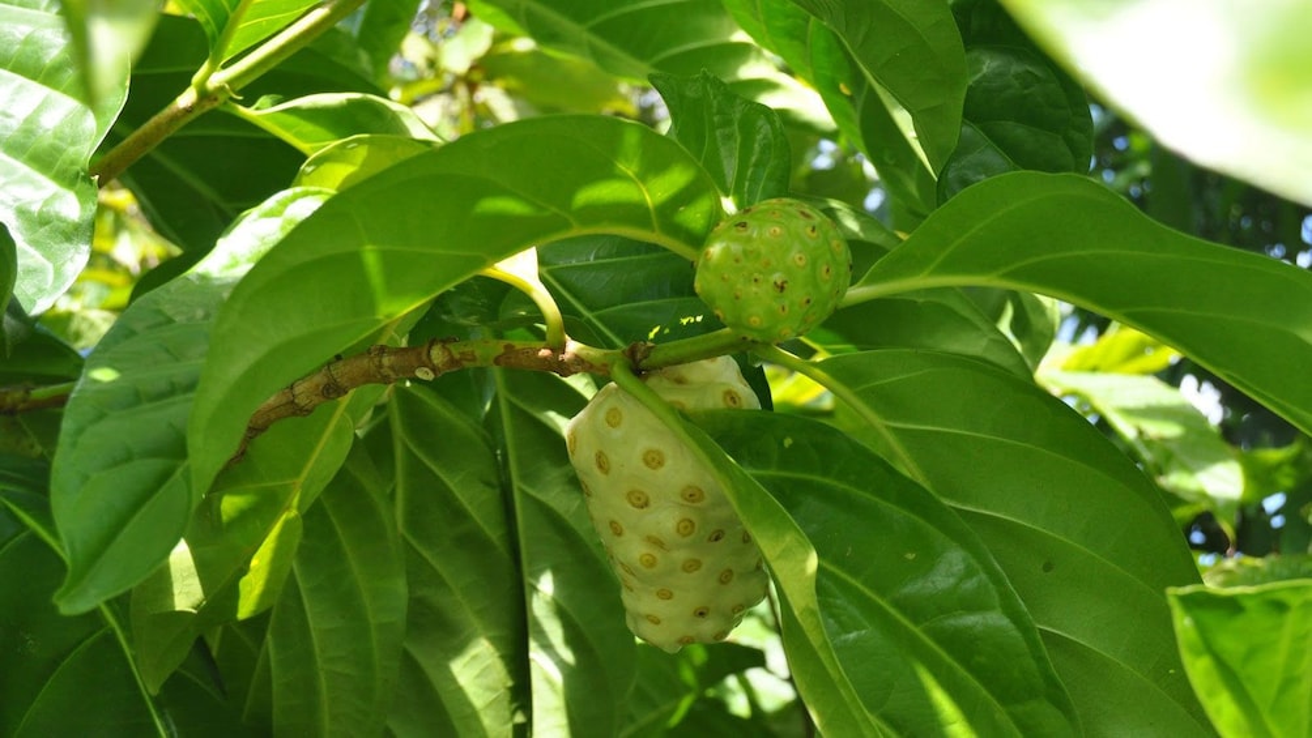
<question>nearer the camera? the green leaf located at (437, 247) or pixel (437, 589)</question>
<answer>green leaf located at (437, 247)</answer>
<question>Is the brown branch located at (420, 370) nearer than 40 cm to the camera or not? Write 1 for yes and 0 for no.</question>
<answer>0</answer>
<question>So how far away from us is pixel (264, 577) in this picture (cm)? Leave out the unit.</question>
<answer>76.4</answer>
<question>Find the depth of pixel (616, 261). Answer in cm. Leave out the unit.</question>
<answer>82.2</answer>
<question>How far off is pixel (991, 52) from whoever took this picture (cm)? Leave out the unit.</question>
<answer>81.6</answer>
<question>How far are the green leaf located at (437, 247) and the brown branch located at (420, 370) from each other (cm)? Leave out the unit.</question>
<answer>8.6</answer>
